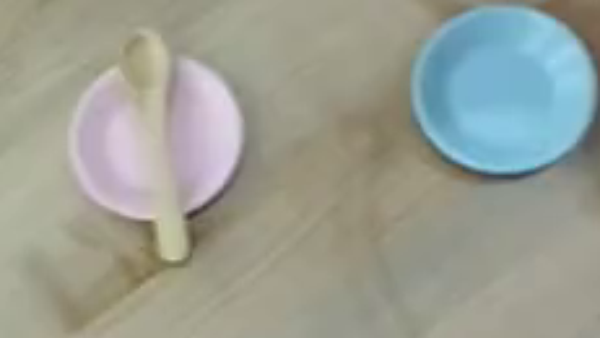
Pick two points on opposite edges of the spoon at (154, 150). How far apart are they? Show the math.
True span ~ 10.8 cm
Edge pixels: (143, 32), (166, 260)
Apparent span = sqrt((166 - 143)**2 + (260 - 32)**2) = 229 px
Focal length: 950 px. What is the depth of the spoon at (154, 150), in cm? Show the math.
Distance = focal length * true span / apparent span = 950 * 10.8 / 229 = 44.8 cm
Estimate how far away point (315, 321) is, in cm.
41.8
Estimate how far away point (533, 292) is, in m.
0.412
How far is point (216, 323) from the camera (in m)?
0.422
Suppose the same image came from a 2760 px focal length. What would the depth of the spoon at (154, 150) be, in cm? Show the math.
Distance = focal length * true span / apparent span = 2760 * 10.8 / 229 = 130.2 cm
